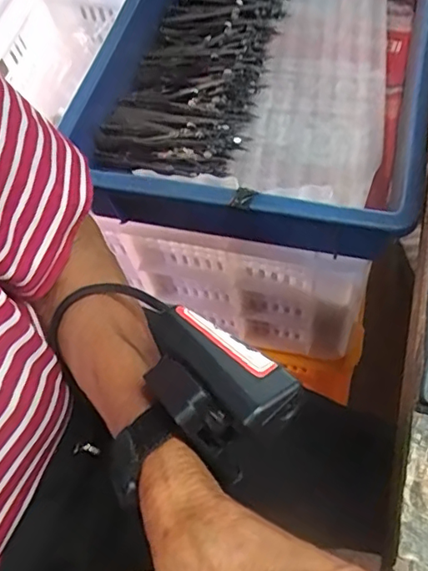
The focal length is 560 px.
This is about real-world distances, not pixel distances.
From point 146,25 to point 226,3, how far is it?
0.280 ft

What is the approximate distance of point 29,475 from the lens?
30.6cm

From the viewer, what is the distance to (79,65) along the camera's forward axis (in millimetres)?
704

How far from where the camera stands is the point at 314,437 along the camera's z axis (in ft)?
1.55

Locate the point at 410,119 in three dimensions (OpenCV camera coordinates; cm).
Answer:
(15.9, -13.4, 43.8)

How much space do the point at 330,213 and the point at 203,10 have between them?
301mm

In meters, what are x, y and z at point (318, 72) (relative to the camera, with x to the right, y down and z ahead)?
(0.102, -0.209, 0.534)

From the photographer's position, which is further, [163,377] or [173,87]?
[173,87]

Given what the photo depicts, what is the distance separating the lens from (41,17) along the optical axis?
2.307 feet

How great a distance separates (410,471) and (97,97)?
0.39 metres

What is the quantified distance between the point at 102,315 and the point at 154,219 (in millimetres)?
185

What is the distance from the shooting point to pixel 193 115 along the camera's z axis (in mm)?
470

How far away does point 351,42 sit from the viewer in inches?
21.49

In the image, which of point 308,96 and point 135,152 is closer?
point 135,152

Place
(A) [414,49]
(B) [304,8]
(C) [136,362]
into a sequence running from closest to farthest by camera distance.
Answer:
1. (C) [136,362]
2. (A) [414,49]
3. (B) [304,8]

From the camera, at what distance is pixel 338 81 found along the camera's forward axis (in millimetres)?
528

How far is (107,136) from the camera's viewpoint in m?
0.48

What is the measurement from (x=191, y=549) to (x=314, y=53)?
499 mm

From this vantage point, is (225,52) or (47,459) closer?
(47,459)

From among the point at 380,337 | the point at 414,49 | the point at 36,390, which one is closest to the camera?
the point at 36,390

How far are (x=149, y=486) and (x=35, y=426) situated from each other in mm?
106

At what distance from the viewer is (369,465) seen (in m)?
0.45

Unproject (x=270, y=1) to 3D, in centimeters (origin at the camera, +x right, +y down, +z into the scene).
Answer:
(5.9, -29.5, 56.6)
